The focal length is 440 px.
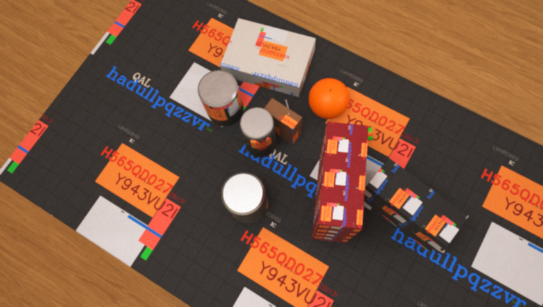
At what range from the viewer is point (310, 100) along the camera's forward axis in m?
0.86

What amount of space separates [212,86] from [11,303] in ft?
4.75

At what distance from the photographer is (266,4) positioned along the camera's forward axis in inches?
80.32

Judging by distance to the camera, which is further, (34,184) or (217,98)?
(34,184)

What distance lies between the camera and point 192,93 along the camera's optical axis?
36.55 inches

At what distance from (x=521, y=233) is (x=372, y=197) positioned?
11.49 inches

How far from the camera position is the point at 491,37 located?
1.94 m

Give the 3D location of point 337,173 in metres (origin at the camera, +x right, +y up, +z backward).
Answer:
(0.096, -0.029, -0.650)

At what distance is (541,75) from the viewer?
1.88 metres

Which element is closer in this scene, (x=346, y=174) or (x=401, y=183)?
(x=346, y=174)

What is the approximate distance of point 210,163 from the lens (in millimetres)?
883

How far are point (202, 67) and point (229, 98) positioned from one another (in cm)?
18.0

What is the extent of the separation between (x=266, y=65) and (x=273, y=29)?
0.08 meters

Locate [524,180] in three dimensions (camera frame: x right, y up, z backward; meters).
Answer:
(0.480, -0.051, -0.845)

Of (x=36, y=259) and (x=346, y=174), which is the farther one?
(x=36, y=259)

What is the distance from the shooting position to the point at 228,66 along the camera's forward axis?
2.915 ft

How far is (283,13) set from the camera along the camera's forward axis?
2023 mm
